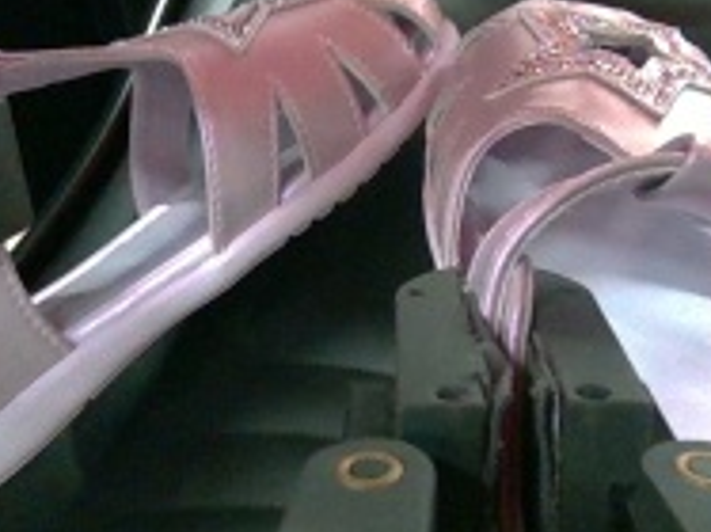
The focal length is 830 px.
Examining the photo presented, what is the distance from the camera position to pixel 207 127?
0.173 m

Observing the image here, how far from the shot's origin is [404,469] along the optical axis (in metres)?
0.073

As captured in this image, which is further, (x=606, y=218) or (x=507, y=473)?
(x=606, y=218)

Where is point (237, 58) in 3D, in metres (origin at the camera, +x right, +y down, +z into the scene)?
(-0.024, -0.043, 0.176)

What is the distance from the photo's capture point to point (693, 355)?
124 millimetres

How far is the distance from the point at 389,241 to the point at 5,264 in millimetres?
104

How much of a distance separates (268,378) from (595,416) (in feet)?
0.484

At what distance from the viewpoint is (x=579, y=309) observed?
10.4cm

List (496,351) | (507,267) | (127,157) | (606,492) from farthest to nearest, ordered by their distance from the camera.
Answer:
(127,157), (507,267), (496,351), (606,492)

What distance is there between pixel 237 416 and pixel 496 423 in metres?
0.136

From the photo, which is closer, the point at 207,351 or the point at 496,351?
the point at 496,351

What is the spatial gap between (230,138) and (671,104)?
0.293 feet

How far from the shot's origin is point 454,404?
0.080 meters

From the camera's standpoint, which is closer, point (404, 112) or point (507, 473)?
point (507, 473)

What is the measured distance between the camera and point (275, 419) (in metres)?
0.208

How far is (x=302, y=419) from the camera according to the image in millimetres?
205

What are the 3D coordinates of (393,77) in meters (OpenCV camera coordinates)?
(0.009, -0.043, 0.190)

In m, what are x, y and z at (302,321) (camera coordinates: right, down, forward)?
(-0.014, 0.015, 0.224)

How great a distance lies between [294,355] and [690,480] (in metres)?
0.157

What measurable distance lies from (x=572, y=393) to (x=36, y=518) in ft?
0.575

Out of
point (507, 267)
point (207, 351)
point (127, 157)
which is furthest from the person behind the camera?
point (127, 157)

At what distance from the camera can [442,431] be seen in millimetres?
80

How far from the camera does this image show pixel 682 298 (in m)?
0.131
